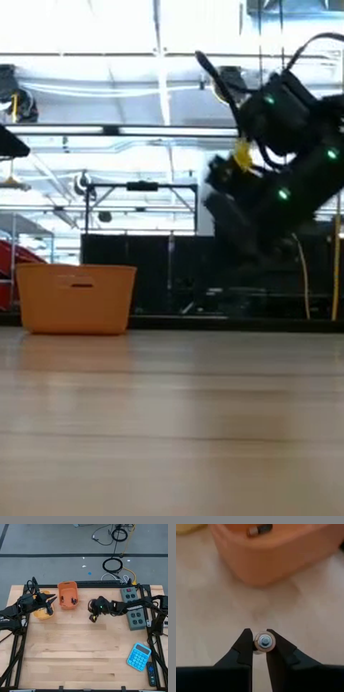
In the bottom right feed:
The 3D distance between the small battery at <263, 642> and the orange bin at <282, 552> comes to 11.4cm.
The vector from the surface at <307, 552> to the surface at <312, 606> has a length of 6.8cm.
In this image, the depth of the orange bin at <282, 552> is roughly 16.6cm.
From the viewpoint of this photo, the small battery at <263, 642> is 8.7cm away.
